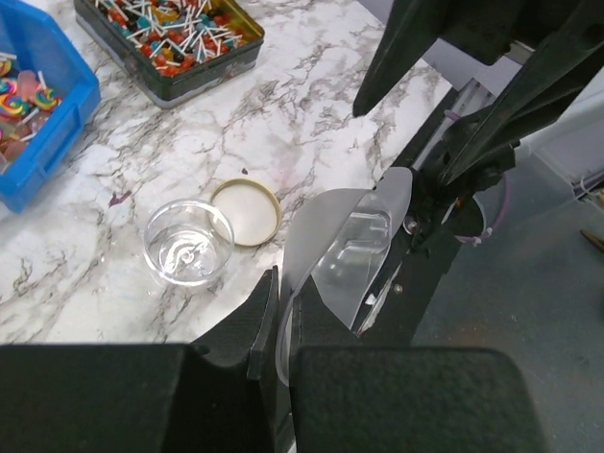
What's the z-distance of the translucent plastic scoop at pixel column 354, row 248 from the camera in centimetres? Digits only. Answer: 20.1
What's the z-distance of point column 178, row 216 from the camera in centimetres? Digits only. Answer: 41.8
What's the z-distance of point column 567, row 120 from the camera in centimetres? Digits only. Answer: 40.5
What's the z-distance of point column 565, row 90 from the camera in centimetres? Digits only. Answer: 18.1
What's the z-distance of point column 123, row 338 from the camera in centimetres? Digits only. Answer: 35.2
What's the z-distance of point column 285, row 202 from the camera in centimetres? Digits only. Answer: 47.5
